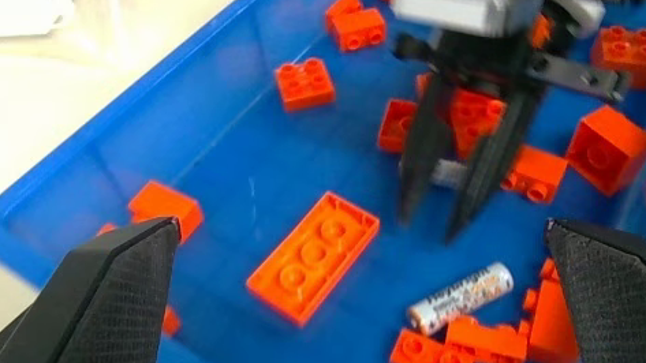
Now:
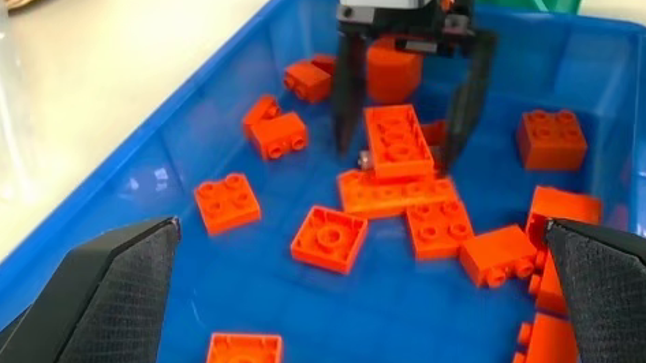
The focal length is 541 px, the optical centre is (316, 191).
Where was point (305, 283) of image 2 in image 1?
[368, 159]
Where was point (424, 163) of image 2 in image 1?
hidden
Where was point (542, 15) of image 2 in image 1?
out of view
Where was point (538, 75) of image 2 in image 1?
out of view
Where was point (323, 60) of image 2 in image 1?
out of view
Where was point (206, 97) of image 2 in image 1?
out of view
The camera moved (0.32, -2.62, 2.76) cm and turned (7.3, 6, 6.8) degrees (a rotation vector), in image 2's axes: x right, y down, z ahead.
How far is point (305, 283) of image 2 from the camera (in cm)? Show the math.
In image 1: (368, 159)
Lens distortion: small
With the camera's turn undone = (368, 159) rotated by (-7.3, -6, -6.8) degrees = (311, 225)
Shift in y = 225 − 283 = -58 px
Pixels from centre = 225 − 191 = 34 px
Depth = (focal length × move down − pixels from centre × move ahead) / shift = (541 × (-2.62) − 34 × 2.76) / (-58) = (-1417.42 − 93.84) / (-58) = -1511.26 / (-58) = 26.1 cm
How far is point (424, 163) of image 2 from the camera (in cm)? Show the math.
In image 1: hidden, so can't triangulate
Estimated depth ≈ 27.7 cm
